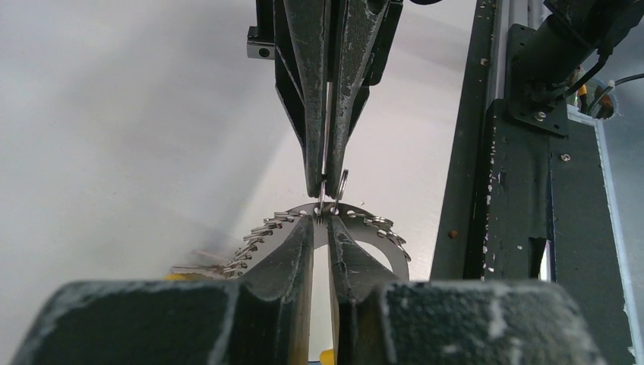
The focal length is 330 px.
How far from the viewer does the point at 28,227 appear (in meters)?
0.237

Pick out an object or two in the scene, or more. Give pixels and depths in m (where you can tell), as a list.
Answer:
- small ring (343,182)
- thin silver key blade (321,199)
- black rail (524,190): 0.316 m
- keyring (380,230)

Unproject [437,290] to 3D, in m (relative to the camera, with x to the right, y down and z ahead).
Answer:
(0.012, 0.011, 0.033)

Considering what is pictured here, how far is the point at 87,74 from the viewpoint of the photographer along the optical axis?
0.319 meters

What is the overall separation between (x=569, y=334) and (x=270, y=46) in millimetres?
184

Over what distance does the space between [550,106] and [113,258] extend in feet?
1.481

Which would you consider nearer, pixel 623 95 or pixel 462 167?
pixel 462 167

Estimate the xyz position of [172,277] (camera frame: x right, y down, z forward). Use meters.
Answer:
(-0.109, 0.066, 0.233)

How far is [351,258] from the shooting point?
0.095 metres

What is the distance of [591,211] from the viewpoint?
0.312 meters

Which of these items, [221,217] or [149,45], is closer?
[221,217]

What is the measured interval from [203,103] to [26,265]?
0.187 m

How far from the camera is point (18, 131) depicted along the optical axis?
27.6 cm

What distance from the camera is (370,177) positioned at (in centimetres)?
30.3

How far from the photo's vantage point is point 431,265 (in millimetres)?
266

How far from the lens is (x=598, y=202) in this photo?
31.8 cm

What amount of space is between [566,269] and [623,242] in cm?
7.6

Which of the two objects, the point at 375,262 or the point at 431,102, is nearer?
the point at 375,262
